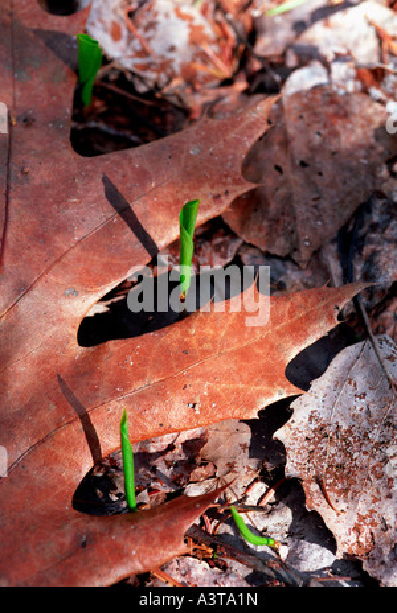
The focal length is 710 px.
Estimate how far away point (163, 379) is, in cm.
13.7
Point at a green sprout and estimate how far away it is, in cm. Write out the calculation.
Pixel: (187, 242)
Endpoints: (183, 299), (191, 200)
Size in pixels = sqrt((191 - 183)^2 + (299 - 200)^2) = 99 px
Real size: about 1.9 cm
Depth = focal length * real size / size in pixels = 710 * 1.9 / 99 = 13.6 cm
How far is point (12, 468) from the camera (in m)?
0.130
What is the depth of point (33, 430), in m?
0.132
